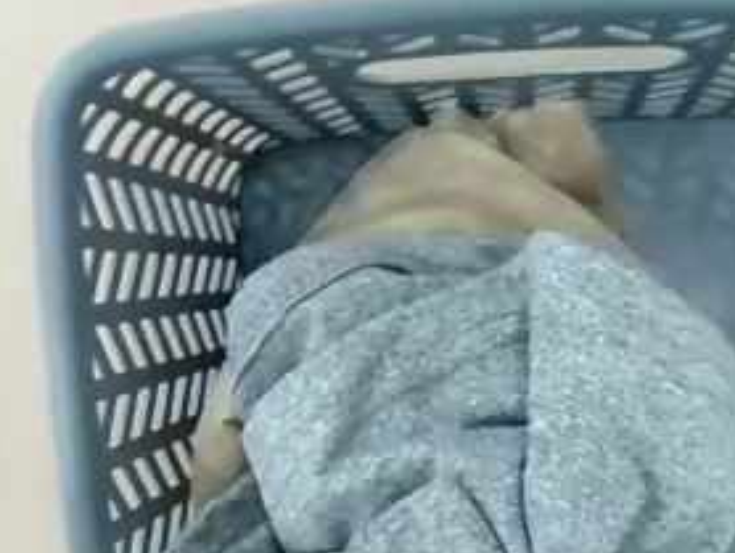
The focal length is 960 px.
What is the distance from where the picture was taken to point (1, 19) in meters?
0.354

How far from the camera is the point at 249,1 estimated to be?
0.334m

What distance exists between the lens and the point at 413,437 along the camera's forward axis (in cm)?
20.0

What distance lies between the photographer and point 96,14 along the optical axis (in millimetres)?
346

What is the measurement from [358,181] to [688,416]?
0.389ft

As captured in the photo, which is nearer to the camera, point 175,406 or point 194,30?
point 194,30

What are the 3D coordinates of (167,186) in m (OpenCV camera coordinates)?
(-0.058, -0.027, 0.275)

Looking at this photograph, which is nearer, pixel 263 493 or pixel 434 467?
pixel 434 467

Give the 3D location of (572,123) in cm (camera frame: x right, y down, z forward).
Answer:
(5.9, -4.6, 27.5)

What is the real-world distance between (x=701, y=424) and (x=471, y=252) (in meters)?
0.071

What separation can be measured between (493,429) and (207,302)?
5.15 inches

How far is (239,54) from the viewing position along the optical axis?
21.8 cm

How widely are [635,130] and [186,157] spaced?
0.476ft

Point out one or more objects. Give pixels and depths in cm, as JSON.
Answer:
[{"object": "tan garment", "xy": [469, 160], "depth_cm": 25.2}, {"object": "grey tee", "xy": [524, 533], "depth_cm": 18.1}]

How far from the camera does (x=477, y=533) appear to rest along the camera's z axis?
18.8 centimetres

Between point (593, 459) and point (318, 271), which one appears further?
point (318, 271)

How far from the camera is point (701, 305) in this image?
1.009ft

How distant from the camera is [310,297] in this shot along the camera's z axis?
0.707ft
